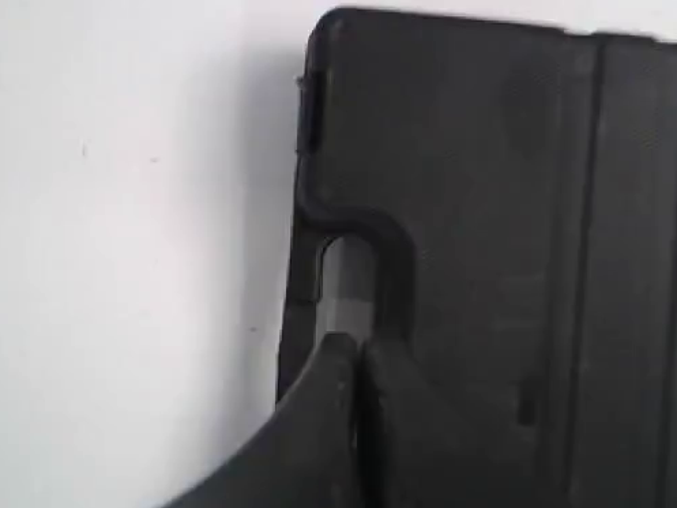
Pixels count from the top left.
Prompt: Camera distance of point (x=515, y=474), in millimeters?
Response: About 72 millimeters

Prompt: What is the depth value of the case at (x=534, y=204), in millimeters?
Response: About 264 millimeters

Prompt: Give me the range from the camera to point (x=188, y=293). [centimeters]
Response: About 31.3 centimeters

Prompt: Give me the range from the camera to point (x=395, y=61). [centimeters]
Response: About 25.8 centimeters

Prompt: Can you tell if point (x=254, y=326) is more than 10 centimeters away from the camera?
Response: Yes

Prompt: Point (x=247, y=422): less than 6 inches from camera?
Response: No

